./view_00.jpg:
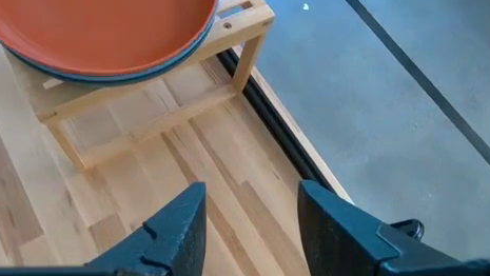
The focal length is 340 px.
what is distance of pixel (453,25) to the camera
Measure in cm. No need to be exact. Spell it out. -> Two hundred four centimetres.
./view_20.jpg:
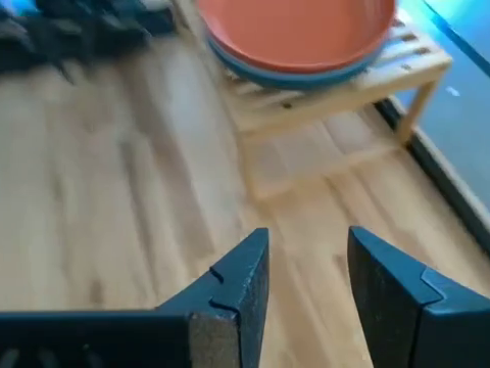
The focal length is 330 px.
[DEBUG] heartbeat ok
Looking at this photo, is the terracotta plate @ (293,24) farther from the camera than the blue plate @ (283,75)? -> Yes.
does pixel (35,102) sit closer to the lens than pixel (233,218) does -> No.
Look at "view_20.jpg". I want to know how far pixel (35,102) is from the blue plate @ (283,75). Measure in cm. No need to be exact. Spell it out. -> Forty-nine centimetres.
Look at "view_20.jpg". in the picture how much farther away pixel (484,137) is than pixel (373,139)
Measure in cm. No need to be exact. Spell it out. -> Ninety-nine centimetres.
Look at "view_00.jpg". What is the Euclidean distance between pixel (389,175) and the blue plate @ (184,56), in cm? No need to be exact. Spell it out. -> One hundred forty-six centimetres.
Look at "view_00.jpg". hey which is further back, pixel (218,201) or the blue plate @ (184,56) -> Pixel (218,201).
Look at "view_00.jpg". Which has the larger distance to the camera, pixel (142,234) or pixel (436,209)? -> Pixel (436,209).
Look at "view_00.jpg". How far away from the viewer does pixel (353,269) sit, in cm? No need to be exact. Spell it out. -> Seven centimetres.
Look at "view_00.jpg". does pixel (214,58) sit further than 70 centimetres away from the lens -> No.
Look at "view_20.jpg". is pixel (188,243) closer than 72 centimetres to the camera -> Yes.
